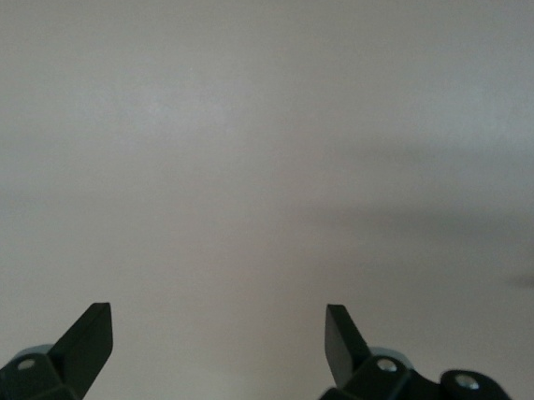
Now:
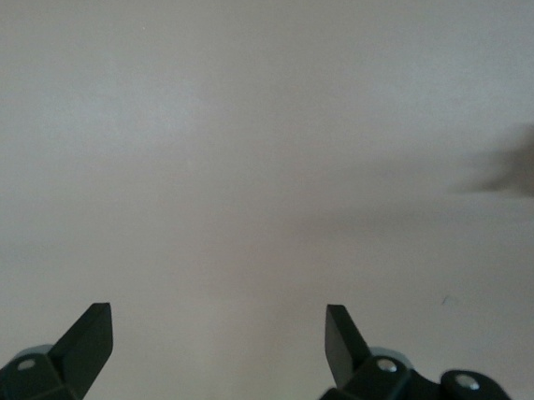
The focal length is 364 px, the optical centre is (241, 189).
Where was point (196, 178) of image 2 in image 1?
[230, 232]
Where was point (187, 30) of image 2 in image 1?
[238, 76]
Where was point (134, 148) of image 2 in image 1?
[168, 193]
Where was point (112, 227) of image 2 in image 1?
[137, 269]
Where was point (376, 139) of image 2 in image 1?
[431, 216]
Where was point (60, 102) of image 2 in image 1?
[97, 137]
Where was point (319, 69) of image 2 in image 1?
[377, 134]
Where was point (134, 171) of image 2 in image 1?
[165, 216]
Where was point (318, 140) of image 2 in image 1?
[366, 209]
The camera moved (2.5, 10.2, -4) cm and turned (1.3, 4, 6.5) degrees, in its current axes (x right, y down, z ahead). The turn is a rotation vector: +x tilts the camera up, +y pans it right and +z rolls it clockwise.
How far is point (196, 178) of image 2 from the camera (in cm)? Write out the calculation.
In image 1: (230, 232)
Lens distortion: small
With the camera's turn undone = (230, 232) rotated by (-1.3, -4, -6.5) degrees = (210, 243)
Disparity in y = 243 − 178 = 65 px
Pixels from centre = 243 − 189 = 54 px
Depth = (focal length × move down − pixels from centre × move ahead) / disparity = (364 × 10.2 − 54 × (-4)) / 65 = (3712.8 − (-216)) / 65 = 3928.8 / 65 = 60.4 cm
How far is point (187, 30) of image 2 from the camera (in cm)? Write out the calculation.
In image 1: (238, 76)
Lens distortion: small
With the camera's turn undone = (238, 76) rotated by (-1.3, -4, -6.5) degrees = (200, 87)
Disparity in y = 87 − 30 = 57 px
Pixels from centre = 87 − 189 = -102 px
Depth = (focal length × move down − pixels from centre × move ahead) / disparity = (364 × 10.2 − (-102) × (-4)) / 57 = (3712.8 − 408) / 57 = 3304.8 / 57 = 58.0 cm
